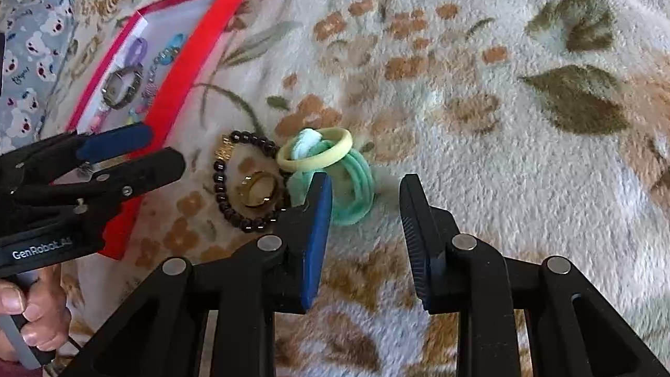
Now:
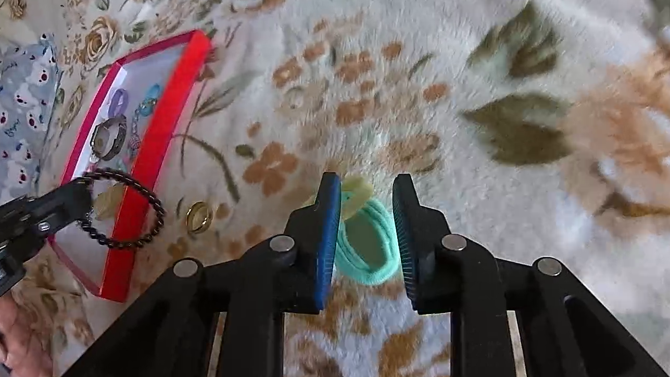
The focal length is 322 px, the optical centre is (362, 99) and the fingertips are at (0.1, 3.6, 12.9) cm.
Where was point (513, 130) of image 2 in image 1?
[573, 100]
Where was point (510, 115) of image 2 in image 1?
[570, 84]
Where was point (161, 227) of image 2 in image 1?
[172, 181]
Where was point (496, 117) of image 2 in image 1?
[556, 85]
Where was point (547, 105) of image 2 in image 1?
[606, 79]
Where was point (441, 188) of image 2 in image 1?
[501, 150]
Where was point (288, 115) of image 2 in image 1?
[330, 68]
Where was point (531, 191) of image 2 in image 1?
[591, 160]
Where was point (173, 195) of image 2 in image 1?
[190, 145]
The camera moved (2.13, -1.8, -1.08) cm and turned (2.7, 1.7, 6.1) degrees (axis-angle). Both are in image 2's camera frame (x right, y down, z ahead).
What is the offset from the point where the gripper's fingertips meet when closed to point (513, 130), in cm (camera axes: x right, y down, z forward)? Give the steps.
Match in image 1: (573, 100)
Lens distortion: too large to triangulate
Depth by eye ≈ 13.4 cm
Right of the camera ≈ 6.9 cm
Down from the camera ≈ 1.4 cm
From the fingertips = (right, down, depth) - fingertips = (6.9, 1.4, 13.4) - (0.1, 3.6, 12.9) = (6.8, -2.2, 0.5) cm
Would closing now pinch that exact spot? no
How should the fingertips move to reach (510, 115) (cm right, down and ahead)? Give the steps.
Match in image 1: (570, 84)
Lens distortion: too large to triangulate
Depth by eye ≈ 13.9 cm
Right of the camera ≈ 7.0 cm
Down from the camera ≈ 0.7 cm
From the fingertips = (right, down, depth) - fingertips = (7.0, 0.7, 13.9) - (0.1, 3.6, 12.9) = (6.9, -2.9, 1.0) cm
Would closing now pinch that exact spot? no
